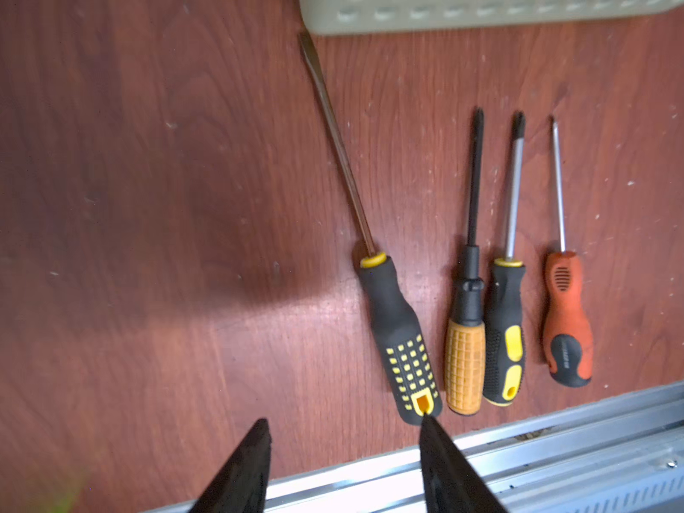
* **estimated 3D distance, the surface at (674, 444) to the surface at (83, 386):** 45 centimetres
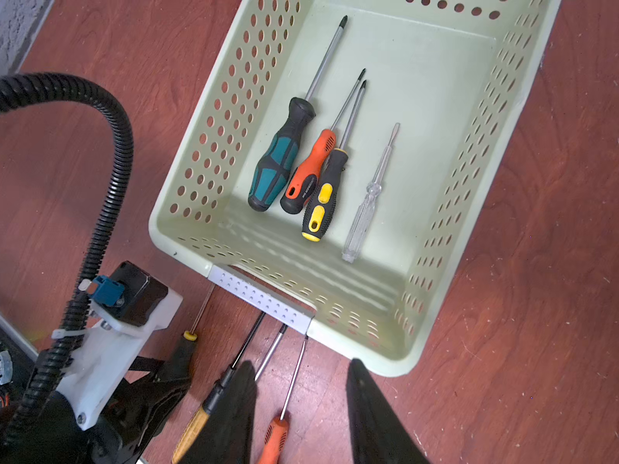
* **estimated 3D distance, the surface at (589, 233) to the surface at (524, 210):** 5 centimetres
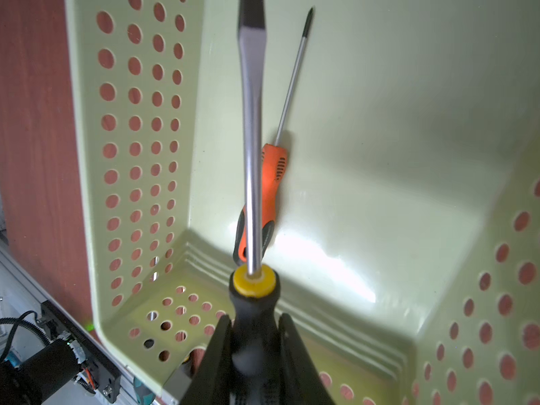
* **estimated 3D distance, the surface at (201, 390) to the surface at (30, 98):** 38 centimetres
